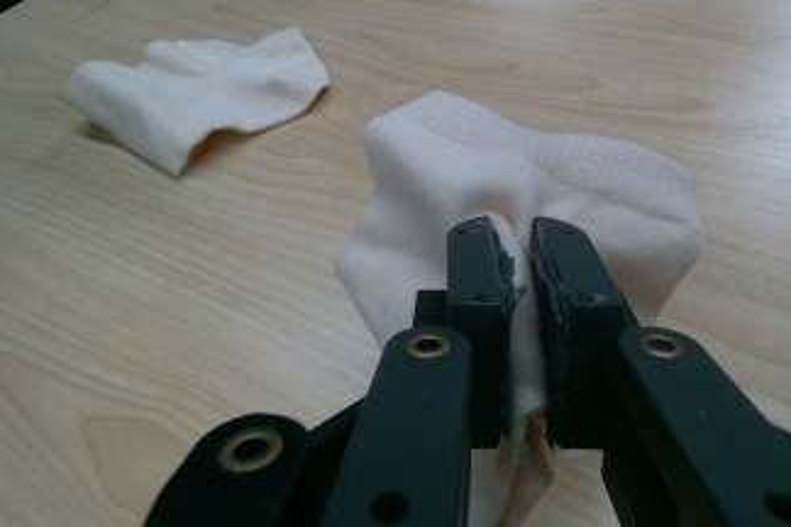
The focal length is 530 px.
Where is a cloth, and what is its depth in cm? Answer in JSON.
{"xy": [203, 86], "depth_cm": 26.4}
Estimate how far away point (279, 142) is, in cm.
25.1
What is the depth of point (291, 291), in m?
0.197
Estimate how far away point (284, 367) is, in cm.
17.8
